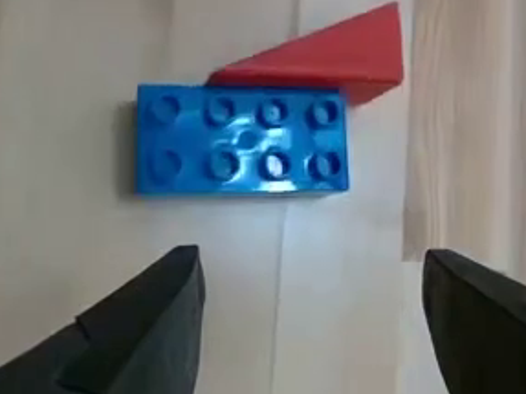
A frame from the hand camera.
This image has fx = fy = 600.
> Give an estimate of the overall length of the blue block at pixel [228, 140].
Roughly 6.4 centimeters.
> how wide the blue block at pixel [228, 140] is?
Roughly 3.1 centimeters.
